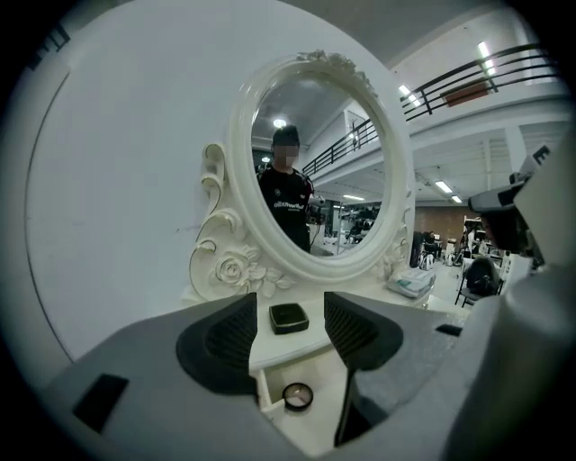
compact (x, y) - (289, 317)
